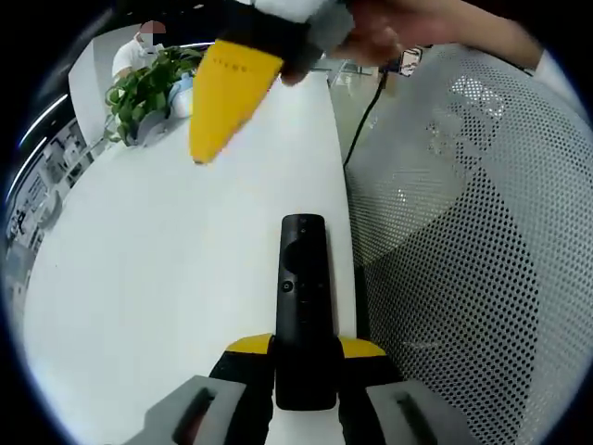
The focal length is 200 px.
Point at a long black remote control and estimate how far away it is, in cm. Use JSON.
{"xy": [306, 351], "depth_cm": 9.5}
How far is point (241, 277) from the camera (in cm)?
15.3
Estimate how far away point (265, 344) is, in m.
0.09
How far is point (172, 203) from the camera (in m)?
0.21
